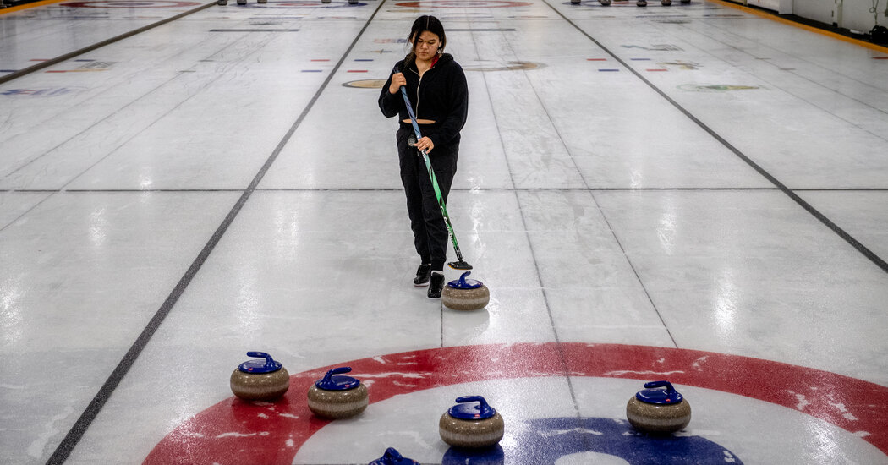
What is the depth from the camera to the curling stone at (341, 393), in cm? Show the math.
Edges: (306, 394), (368, 394)
Real size parallel to the image plane ≈ 24.4 cm
Size in pixels = 368 - 306 = 62 px
Focal length ≈ 950 px
Distance from the camera = focal length × real size / size in pixels = 950 × 24.4 / 62 = 373.9 cm
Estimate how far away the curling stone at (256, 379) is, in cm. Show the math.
Edges: (230, 376), (289, 376)
Real size parallel to the image plane ≈ 24.3 cm
Size in pixels = 289 - 230 = 59 px
Distance from the camera = focal length × real size / size in pixels = 950 × 24.3 / 59 = 391.3 cm
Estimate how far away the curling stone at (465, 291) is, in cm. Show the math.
Edges: (441, 292), (489, 291)
Real size parallel to the image plane ≈ 25.5 cm
Size in pixels = √((489 - 441)² + (292 - 291)²) = 48 px
Distance from the camera = focal length × real size / size in pixels = 950 × 25.5 / 48 = 504.7 cm
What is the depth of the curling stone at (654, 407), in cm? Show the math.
Edges: (625, 409), (691, 408)
Real size parallel to the image plane ≈ 24.7 cm
Size in pixels = √((691 - 625)² + (409 - 408)²) = 66 px
Distance from the camera = focal length × real size / size in pixels = 950 × 24.7 / 66 = 355.5 cm
